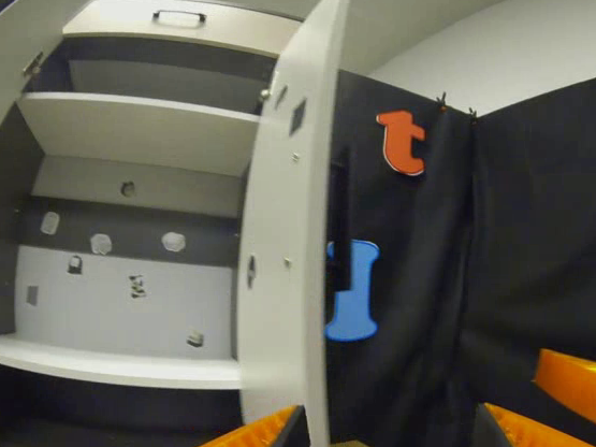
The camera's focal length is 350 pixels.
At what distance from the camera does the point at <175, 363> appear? Approx. 51.9 cm.
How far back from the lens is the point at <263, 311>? Approx. 33.3 cm.
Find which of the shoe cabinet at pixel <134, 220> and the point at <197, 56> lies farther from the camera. The shoe cabinet at pixel <134, 220>.
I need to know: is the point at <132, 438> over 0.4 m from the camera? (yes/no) Yes.
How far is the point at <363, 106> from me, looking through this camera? Approx. 99.3 cm.
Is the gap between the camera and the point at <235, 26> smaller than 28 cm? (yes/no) No.
